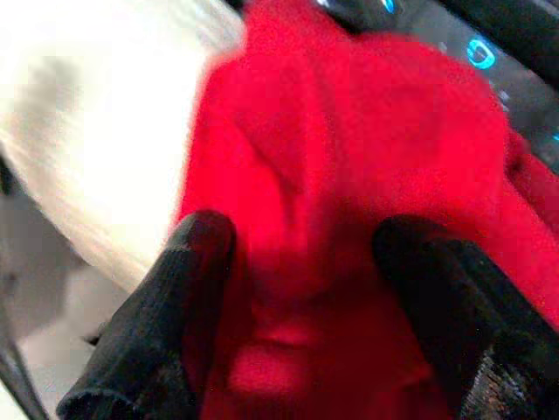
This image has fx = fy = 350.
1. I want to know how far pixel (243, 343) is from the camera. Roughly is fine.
95 millimetres
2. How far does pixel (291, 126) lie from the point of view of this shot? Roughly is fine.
95 millimetres
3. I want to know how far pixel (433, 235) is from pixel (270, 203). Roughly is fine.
42 millimetres
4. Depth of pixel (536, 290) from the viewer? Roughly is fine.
97 millimetres
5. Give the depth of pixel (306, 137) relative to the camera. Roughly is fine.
94 millimetres
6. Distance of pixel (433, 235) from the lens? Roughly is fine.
82 millimetres
